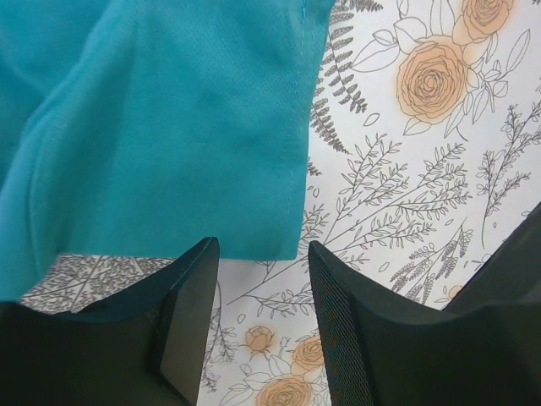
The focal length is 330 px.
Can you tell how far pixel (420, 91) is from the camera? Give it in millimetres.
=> Around 167 mm
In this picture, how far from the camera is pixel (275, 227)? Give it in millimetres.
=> Around 176 mm
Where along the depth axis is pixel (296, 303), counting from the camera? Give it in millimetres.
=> Around 200 mm
